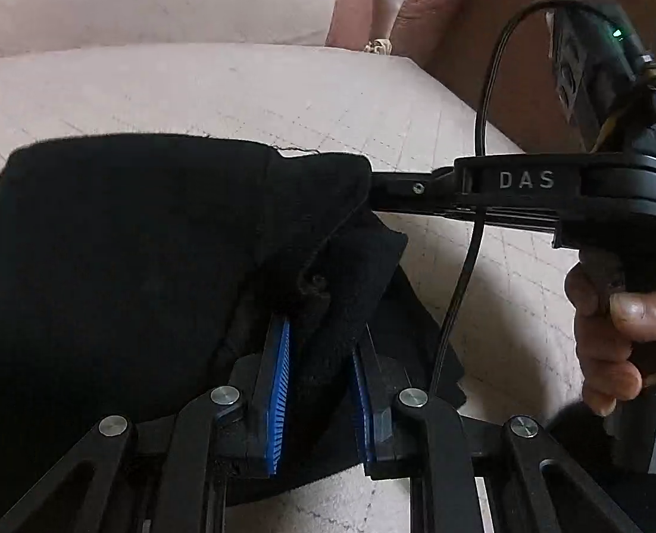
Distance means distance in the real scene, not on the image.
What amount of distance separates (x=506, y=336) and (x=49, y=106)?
0.434 meters

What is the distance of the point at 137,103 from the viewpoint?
0.286 m

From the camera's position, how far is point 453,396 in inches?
6.74

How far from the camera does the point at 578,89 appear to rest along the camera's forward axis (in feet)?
0.398

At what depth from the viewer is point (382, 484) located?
139mm

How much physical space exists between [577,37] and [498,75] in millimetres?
537

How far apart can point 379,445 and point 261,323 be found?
64mm

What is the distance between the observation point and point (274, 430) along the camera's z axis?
0.073 m

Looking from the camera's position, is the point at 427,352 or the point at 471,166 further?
the point at 427,352

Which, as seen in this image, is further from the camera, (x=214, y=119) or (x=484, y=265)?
(x=214, y=119)

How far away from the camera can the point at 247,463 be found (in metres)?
0.066

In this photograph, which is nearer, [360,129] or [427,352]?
[427,352]

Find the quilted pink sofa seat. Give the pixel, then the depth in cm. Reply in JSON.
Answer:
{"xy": [214, 90], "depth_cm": 33.4}

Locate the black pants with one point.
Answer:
(106, 281)

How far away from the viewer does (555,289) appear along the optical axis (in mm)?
261

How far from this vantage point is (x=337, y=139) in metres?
0.318

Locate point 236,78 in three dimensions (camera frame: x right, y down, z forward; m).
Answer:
(-0.101, -0.208, 0.361)

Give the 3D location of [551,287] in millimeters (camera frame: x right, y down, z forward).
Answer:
(183, 20, 261)

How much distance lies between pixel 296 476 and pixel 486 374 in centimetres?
12.3
